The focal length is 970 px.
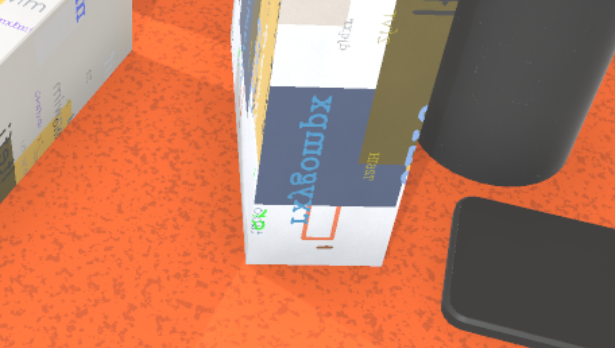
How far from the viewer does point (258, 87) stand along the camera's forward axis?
37.5 cm

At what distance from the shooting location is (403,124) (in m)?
0.358

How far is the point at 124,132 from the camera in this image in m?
0.454

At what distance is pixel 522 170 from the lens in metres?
0.455

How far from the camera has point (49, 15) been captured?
1.297 feet

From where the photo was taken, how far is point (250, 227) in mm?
394

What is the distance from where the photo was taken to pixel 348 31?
1.065 ft
